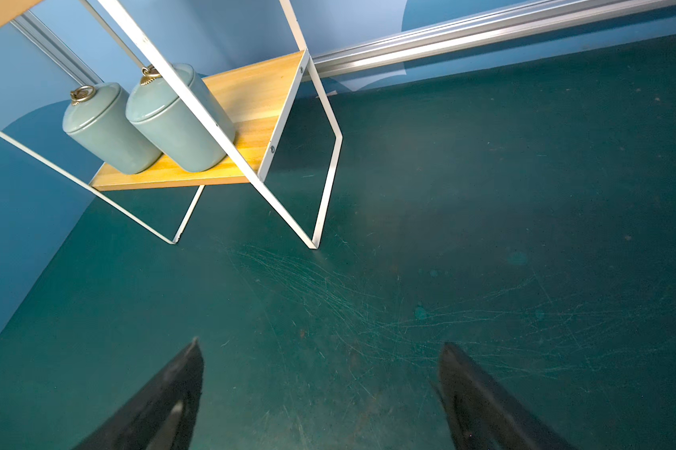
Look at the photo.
Measured only along the gripper's pointing direction, how far away from the fingertips is the grey-blue tea canister @ <96, 123> in millimeters? A rough figure will do. Number only. 240
how much to nudge the hand left or right for the grey-blue tea canister @ <96, 123>
Answer in millimeters. A rough figure will do. Number only. Use signs: + is right. -242
how far is the grey-blue tea canister @ <96, 123> off the gripper line vertically in the hand cam
Answer in millimeters. A rough figure will do. Number only. Positive means up. +39
